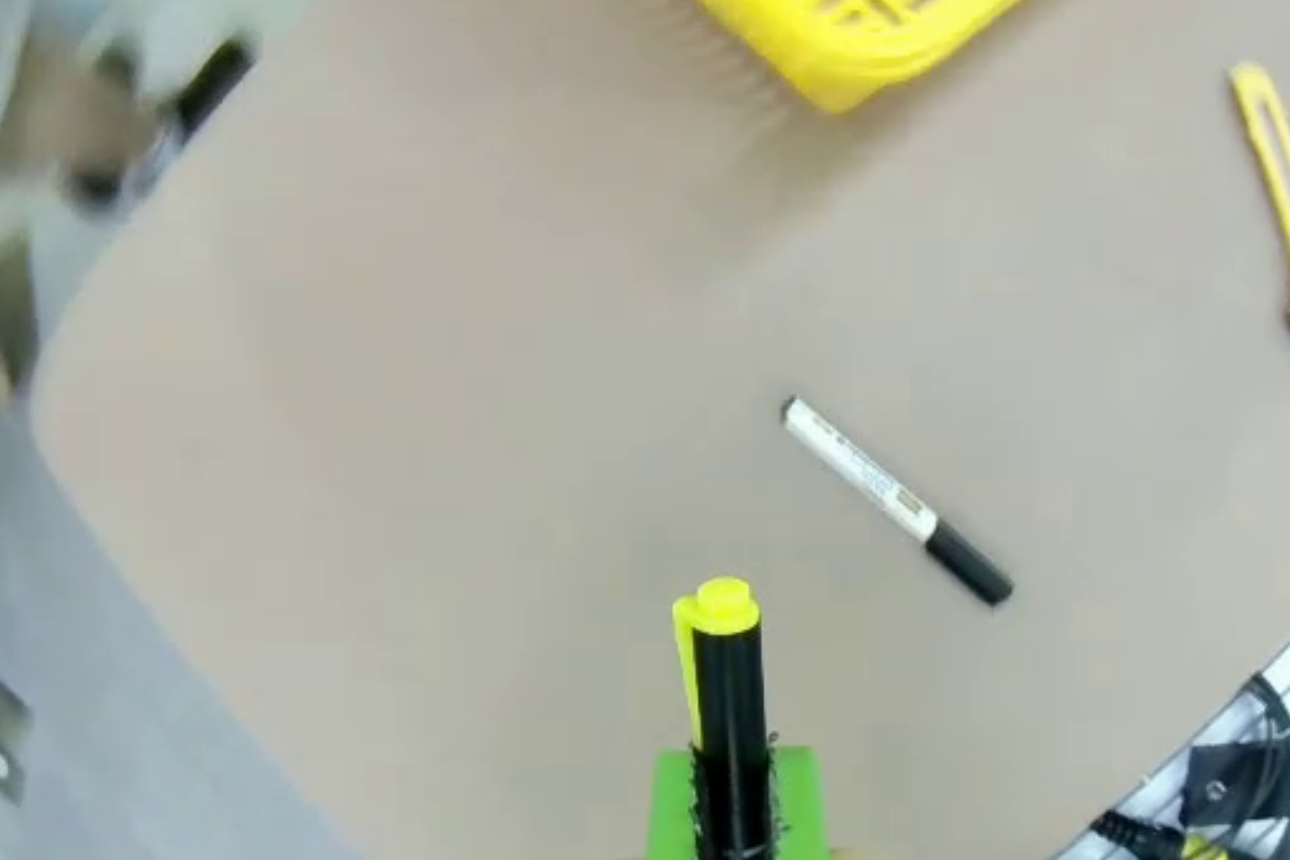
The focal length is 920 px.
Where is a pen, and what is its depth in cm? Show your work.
Position in the image: (952, 552)
Edges: (787, 405), (1005, 597)
Apparent size = sqrt((1005 - 787)^2 + (597 - 405)^2) = 290 px
True size ≈ 13.8 cm
Depth = focal length * true size / apparent size = 920 * 13.8 / 290 = 43.8 cm
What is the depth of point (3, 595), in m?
1.458
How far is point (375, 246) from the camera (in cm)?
42.3
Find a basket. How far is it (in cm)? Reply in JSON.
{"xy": [800, 1], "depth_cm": 21.2}
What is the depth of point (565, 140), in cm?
40.7
